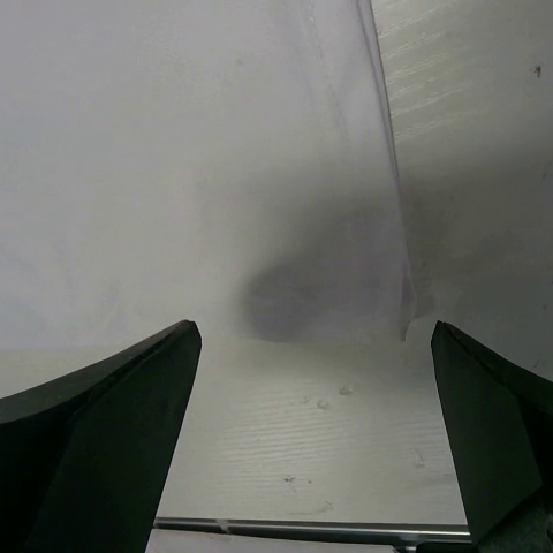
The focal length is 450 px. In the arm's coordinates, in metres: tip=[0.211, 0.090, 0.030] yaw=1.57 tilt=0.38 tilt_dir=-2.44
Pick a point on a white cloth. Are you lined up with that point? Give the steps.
White cloth: pixel (179, 160)
Going straight down, the gripper lands at: (330, 299)
Gap right in the image ≈ -0.051 m
Gap up in the image ≈ 0.048 m
Image right, in the arm's axes = (cos(yaw), sin(yaw)) = (cos(1.57), sin(1.57)) = (0.001, 1.000)
Image up, in the arm's axes = (-sin(yaw), cos(yaw)) = (-1.000, 0.001)
Move = gap right × image right + gap up × image up = -0.051 × (0.001, 1.000) + 0.048 × (-1.000, 0.001) = (-0.048, -0.051) m
Goal = tip + move = (0.211, 0.090) + (-0.048, -0.051) = (0.163, 0.039) m
Distance to move = √((-0.048)² + (-0.051)²) = 0.070 m
Lined up (within 0.02 m)? 0.070 ≥ 0.02, so no
